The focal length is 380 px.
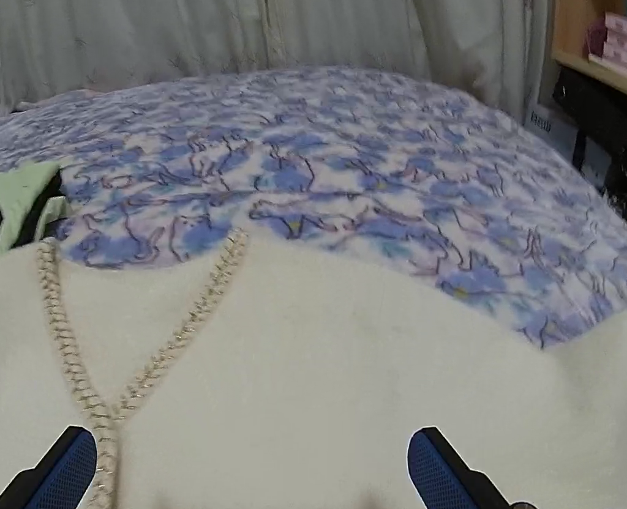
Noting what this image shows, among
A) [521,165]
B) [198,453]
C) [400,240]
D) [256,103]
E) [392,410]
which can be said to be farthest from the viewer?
[256,103]

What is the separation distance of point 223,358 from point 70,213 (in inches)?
11.48

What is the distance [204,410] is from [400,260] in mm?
215

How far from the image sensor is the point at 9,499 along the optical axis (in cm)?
5.0

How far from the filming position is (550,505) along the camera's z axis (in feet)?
0.486

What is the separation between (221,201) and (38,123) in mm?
685

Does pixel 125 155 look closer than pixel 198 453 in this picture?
No

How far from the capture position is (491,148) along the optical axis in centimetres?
59.6

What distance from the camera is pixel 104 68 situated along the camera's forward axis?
98.9 cm

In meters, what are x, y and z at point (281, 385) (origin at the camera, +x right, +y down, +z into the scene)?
(-0.018, 0.077, 0.215)

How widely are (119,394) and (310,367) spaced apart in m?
0.121

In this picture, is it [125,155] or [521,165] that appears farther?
[521,165]

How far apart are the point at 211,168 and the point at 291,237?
0.176m

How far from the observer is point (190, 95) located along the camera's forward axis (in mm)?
749

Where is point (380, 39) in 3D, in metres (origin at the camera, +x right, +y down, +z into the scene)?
(0.236, -0.687, 1.052)

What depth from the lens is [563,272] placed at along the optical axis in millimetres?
353

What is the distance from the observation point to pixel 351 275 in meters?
0.293

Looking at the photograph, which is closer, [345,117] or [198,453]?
[198,453]

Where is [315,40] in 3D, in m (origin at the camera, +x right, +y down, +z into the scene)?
(0.035, -0.664, 1.033)

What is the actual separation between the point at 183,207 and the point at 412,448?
13.50 inches

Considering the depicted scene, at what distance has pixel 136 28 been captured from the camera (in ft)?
3.054

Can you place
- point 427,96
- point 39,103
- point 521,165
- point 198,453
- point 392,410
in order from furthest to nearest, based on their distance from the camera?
point 39,103, point 427,96, point 521,165, point 392,410, point 198,453

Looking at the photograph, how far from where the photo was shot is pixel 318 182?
437 millimetres
